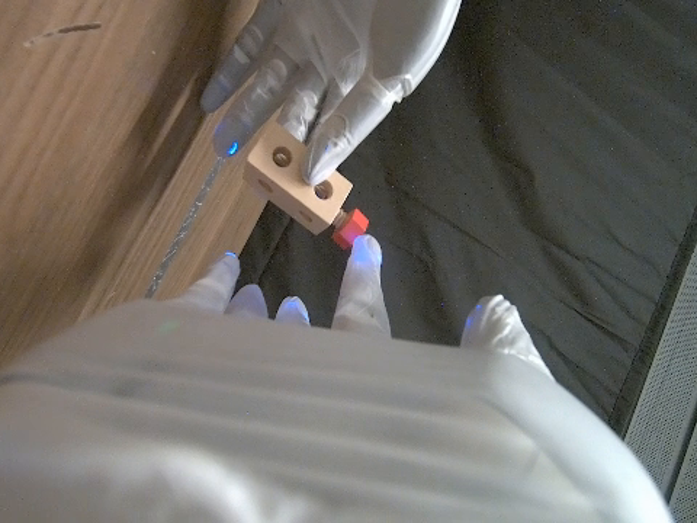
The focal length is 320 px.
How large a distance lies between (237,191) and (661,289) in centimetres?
86.7

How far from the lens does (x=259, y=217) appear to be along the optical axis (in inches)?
23.16

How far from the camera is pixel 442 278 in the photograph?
650 millimetres

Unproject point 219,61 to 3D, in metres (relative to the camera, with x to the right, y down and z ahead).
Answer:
(-0.103, -0.147, 0.255)

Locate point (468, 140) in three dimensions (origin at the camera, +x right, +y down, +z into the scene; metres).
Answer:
(0.241, -0.228, 0.688)

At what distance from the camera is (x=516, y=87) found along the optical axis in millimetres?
715

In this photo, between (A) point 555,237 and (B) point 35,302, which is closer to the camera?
(B) point 35,302

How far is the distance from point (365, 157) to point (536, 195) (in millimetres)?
363

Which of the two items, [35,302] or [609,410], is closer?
[35,302]

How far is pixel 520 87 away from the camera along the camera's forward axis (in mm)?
716

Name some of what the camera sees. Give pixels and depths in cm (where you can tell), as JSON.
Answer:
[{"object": "small red screw", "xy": [352, 224]}, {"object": "block", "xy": [296, 177], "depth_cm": 19.5}]

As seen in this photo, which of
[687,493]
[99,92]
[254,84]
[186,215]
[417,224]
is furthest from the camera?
[687,493]

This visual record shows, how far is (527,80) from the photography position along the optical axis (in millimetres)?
720

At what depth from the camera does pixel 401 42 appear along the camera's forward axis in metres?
0.18

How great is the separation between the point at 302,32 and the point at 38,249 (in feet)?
0.66

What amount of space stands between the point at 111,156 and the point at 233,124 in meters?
0.08

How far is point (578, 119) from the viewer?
73.0 cm

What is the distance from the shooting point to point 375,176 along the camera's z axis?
646mm
